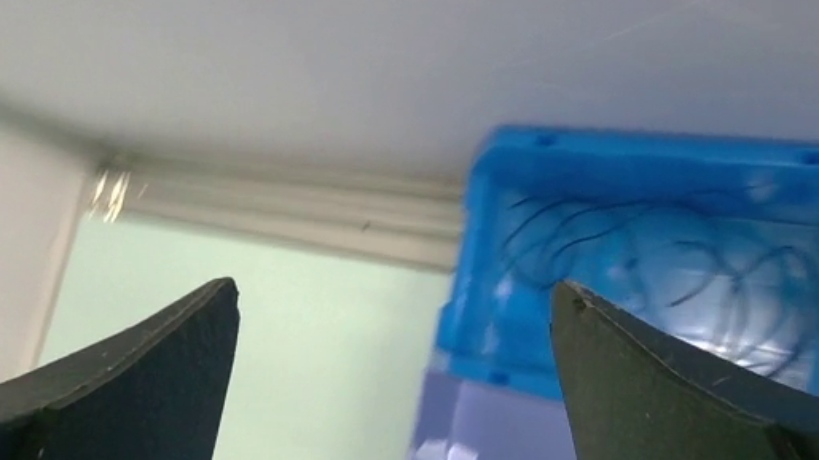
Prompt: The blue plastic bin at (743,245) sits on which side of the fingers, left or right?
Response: right

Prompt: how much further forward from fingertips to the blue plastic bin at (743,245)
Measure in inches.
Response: 6.2 in

